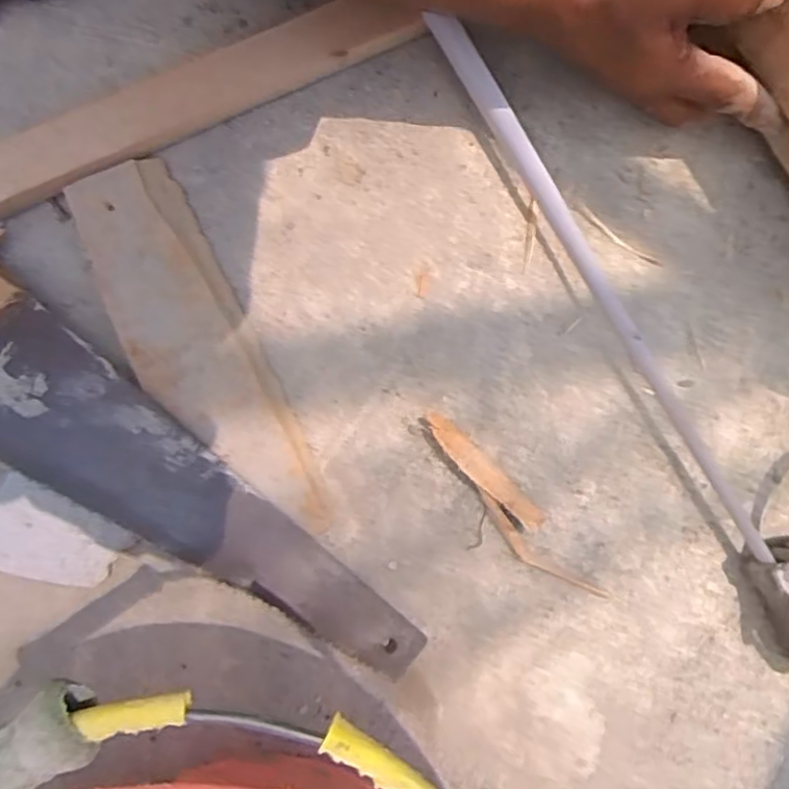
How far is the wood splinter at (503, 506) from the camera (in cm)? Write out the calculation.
Edge pixels: (431, 412), (572, 585)
Real size ≈ 11.1 cm
Size in the image = √((572 − 431)² + (585 − 412)²) = 223 px
Focal length ≈ 660 px
Distance from the camera = focal length × real size ÷ size in the image = 660 × 11.1 ÷ 223 = 32.9 cm
